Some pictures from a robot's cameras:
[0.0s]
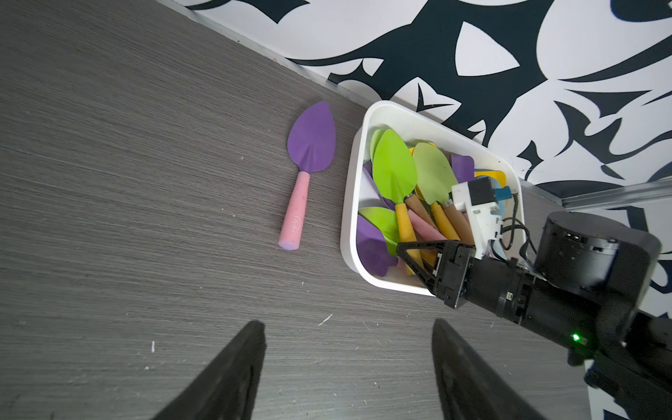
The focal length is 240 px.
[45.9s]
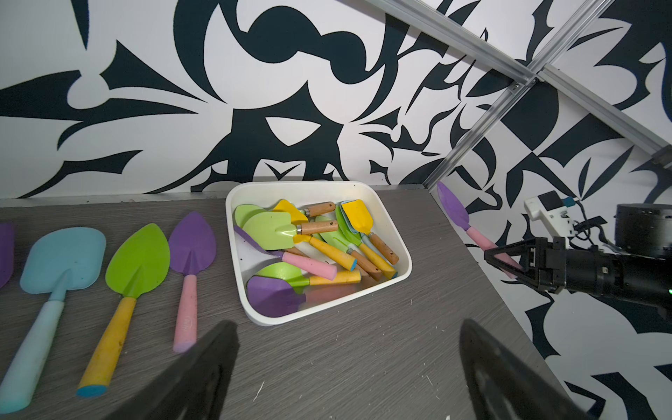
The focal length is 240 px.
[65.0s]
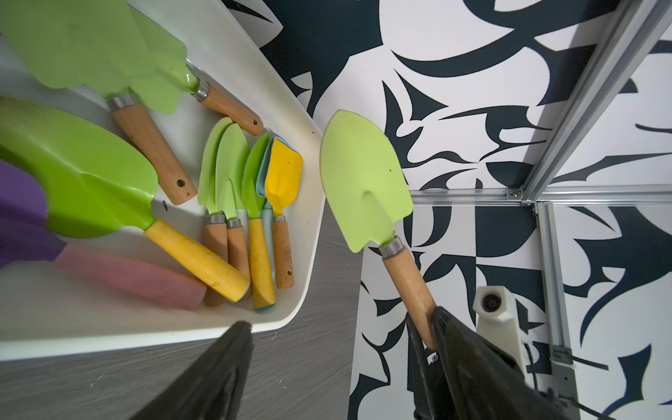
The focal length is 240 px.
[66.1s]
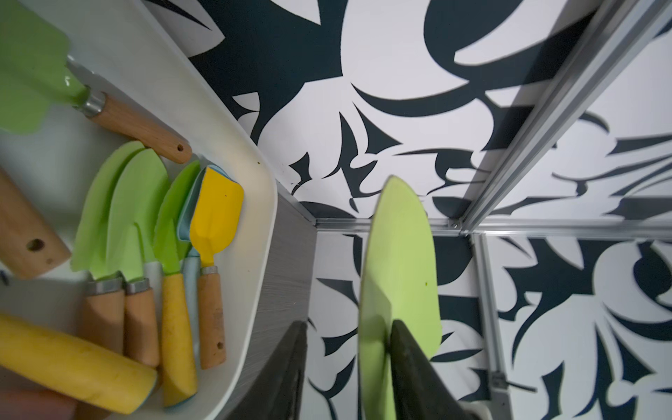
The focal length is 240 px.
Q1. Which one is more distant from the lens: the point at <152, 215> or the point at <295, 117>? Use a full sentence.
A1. Of the point at <152, 215> and the point at <295, 117>, the one sitting further away is the point at <295, 117>.

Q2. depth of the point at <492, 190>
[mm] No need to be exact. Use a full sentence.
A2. Measured from the camera, the point at <492, 190> is 418 millimetres away.

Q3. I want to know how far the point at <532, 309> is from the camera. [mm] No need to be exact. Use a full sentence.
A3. The point at <532, 309> appears at a camera distance of 557 millimetres.

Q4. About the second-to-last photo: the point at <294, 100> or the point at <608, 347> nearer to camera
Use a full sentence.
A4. Of the point at <294, 100> and the point at <608, 347>, nearest the camera position is the point at <294, 100>.

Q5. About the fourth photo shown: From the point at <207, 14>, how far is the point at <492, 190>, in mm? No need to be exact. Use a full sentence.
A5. The direct distance between the point at <207, 14> and the point at <492, 190> works out to 464 millimetres.

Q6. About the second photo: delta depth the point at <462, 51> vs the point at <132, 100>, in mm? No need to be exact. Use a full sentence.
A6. The extra depth of the point at <462, 51> over the point at <132, 100> is 180 millimetres.

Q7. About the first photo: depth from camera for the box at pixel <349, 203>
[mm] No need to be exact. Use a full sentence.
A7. Judging by eye, the box at pixel <349, 203> is 311 millimetres from the camera.

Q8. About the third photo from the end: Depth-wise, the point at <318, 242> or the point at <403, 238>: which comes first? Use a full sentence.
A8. Comparing the point at <318, 242> and the point at <403, 238>, the smaller distance from the camera belongs to the point at <318, 242>.

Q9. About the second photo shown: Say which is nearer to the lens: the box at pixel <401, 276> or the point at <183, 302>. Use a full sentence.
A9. Between the box at pixel <401, 276> and the point at <183, 302>, the lens is nearest to the point at <183, 302>.

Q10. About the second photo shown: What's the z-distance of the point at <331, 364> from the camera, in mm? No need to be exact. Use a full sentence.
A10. Seen from the camera, the point at <331, 364> lies at a depth of 395 millimetres.

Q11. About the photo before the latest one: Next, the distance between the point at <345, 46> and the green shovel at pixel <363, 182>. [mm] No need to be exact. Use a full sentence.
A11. Measured in 3D, the distance from the point at <345, 46> to the green shovel at pixel <363, 182> is 221 millimetres.

